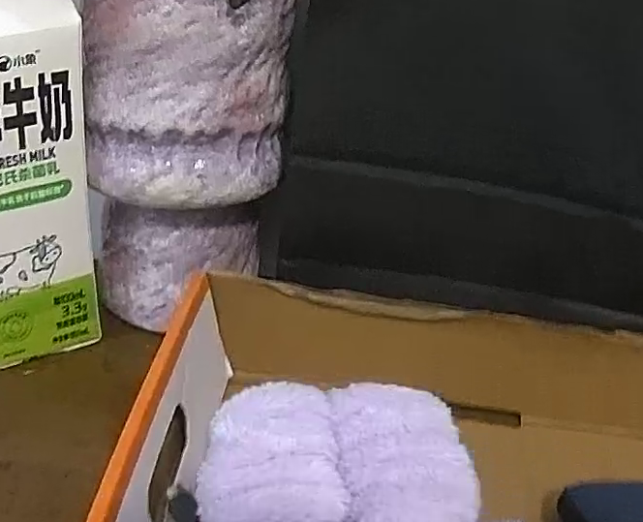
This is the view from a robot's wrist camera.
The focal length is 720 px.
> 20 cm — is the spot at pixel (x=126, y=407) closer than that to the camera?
No
